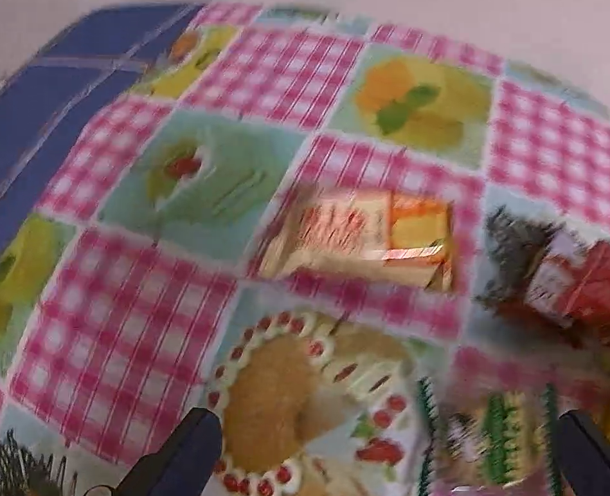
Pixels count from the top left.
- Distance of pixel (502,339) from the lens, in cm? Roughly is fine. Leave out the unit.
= 19
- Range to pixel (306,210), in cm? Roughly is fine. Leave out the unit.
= 20
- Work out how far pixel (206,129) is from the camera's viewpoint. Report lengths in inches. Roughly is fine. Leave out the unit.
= 11
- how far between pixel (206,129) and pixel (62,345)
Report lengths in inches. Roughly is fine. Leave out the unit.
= 7
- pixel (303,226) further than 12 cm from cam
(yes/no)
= yes
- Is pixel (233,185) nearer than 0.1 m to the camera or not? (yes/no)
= no
